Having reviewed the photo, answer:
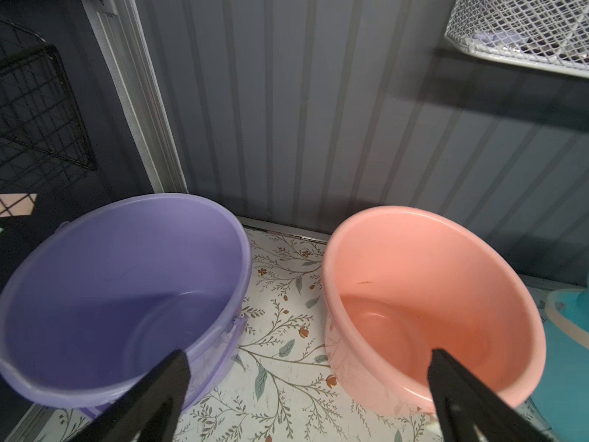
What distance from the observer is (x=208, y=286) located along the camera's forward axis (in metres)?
0.410

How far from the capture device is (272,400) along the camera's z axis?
1.076ft

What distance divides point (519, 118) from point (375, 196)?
0.228 metres

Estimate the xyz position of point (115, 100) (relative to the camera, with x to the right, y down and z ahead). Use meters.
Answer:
(-0.272, -0.173, 0.392)

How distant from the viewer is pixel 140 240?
1.095ft

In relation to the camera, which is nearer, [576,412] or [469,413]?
[469,413]

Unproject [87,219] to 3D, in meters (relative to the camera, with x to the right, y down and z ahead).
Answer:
(-0.227, -0.001, 0.284)

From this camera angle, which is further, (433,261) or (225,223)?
(433,261)

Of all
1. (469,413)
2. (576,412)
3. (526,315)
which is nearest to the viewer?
(469,413)

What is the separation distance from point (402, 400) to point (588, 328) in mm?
256

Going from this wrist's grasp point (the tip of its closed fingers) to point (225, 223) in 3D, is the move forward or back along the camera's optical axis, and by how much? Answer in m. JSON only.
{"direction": "forward", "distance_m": 0.207}

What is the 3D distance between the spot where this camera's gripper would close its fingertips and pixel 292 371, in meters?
0.297

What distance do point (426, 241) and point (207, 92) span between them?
395 millimetres

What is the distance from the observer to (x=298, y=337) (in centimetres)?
38.3

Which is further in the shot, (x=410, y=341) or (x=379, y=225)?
(x=410, y=341)

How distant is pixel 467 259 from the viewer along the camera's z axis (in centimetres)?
29.5

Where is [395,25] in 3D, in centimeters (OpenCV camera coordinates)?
(12.4, -22.2, 29.5)

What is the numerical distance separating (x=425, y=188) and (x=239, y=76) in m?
0.351

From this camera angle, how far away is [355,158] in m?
0.423

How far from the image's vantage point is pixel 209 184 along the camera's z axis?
53.5 cm

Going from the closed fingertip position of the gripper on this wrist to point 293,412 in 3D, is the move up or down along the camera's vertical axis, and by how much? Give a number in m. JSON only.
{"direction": "down", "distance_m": 0.181}

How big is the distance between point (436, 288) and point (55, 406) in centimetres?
40.3

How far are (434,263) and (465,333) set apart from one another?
3.40 inches

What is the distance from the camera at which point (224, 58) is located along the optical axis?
36.5 centimetres

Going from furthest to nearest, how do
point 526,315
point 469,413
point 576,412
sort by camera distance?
point 576,412, point 526,315, point 469,413

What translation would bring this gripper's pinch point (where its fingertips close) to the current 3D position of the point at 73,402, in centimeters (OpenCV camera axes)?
(-15.2, 6.3, 7.7)

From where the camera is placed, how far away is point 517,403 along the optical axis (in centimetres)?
17.9
